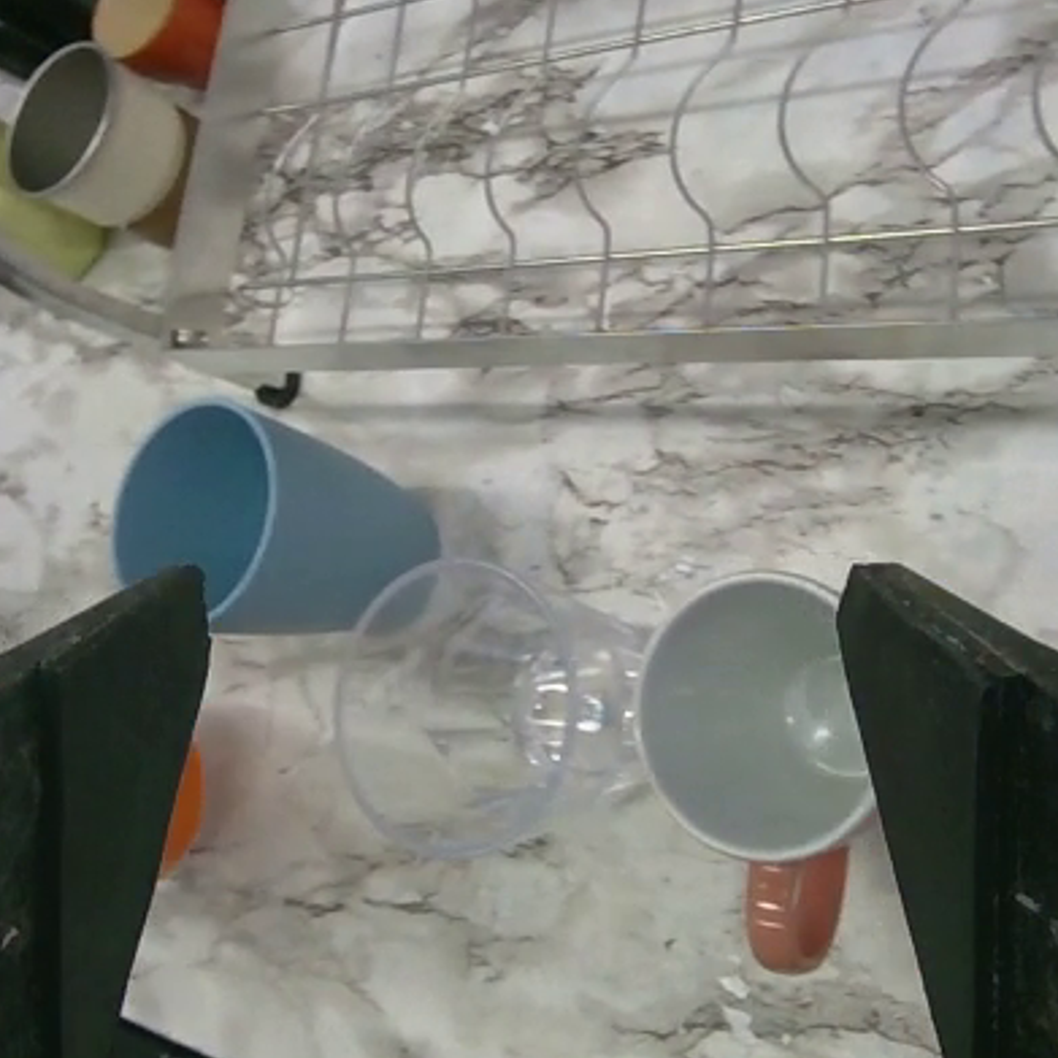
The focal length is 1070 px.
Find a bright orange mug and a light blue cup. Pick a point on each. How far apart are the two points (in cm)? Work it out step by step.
Bright orange mug: at (155, 14), depth ≈ 51.4 cm
Light blue cup: at (301, 531), depth ≈ 34.3 cm
Gap in the image plane ≈ 26.5 cm
Depth gap = 51.4 − 34.3 = 17.1 cm
Total distance = √(gap in the image plane² + depth gap²) = √(26.5² + 17.1²) = 31.5 cm
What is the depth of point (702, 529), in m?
0.372
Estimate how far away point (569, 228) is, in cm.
43.0
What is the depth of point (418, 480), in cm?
43.9
